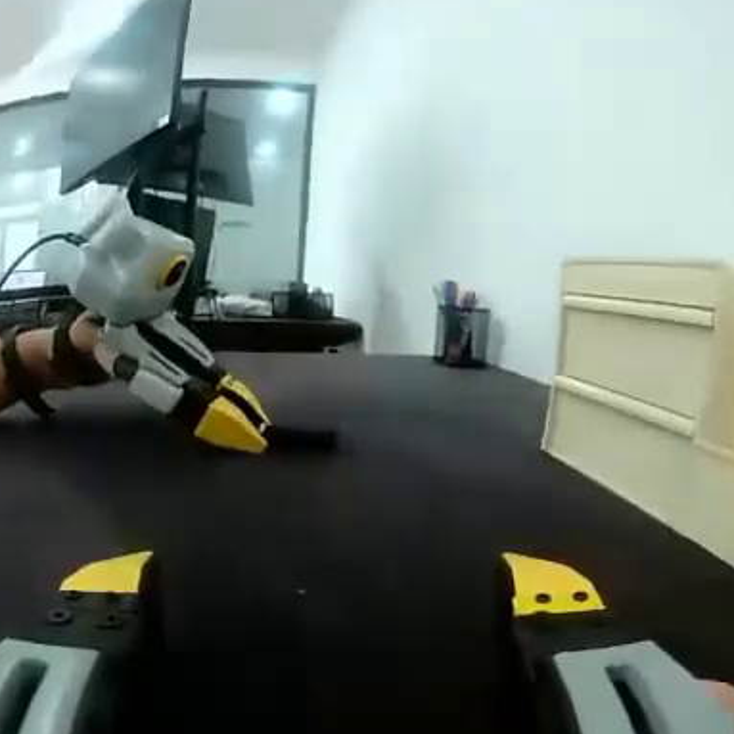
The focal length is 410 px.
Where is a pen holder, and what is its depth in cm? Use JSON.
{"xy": [462, 328], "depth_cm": 63.9}
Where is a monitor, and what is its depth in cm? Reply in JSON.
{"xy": [137, 79], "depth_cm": 52.9}
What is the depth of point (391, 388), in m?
0.471
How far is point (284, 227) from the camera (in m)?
2.437
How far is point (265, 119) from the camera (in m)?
2.229
